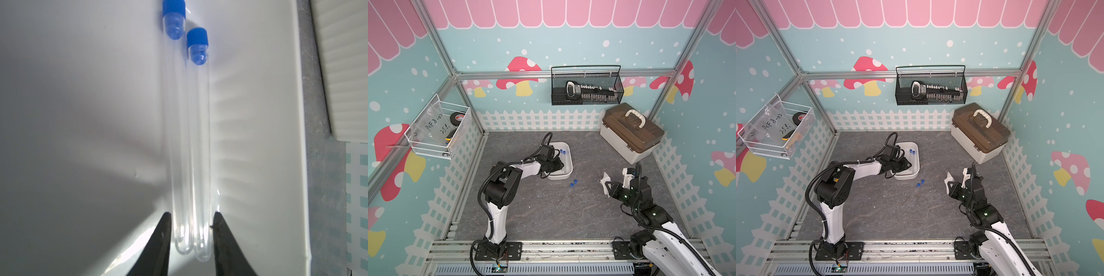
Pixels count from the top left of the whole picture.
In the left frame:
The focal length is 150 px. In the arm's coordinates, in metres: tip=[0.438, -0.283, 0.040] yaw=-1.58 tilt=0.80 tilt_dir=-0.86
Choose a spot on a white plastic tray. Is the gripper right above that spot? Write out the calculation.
White plastic tray: at (266, 119)
Spot straight below the gripper: (173, 209)
Gap right in the image ~ 0.044 m
Gap up in the image ~ 0.059 m
Image right, in the arm's axes = (cos(yaw), sin(yaw)) = (cos(-1.58), sin(-1.58)) = (-0.009, -1.000)
Image up, in the arm's axes = (-sin(yaw), cos(yaw)) = (1.000, -0.009)
Move = gap right * image right + gap up * image up = 0.044 * (-0.009, -1.000) + 0.059 * (1.000, -0.009) = (0.059, -0.045) m
Goal = tip + move = (0.438, -0.283) + (0.059, -0.045) = (0.497, -0.328) m
Length of the move = sqrt(0.059**2 + (-0.045)**2) = 0.074 m
Lined up (within 0.02 m)? 0.074 >= 0.02, so no
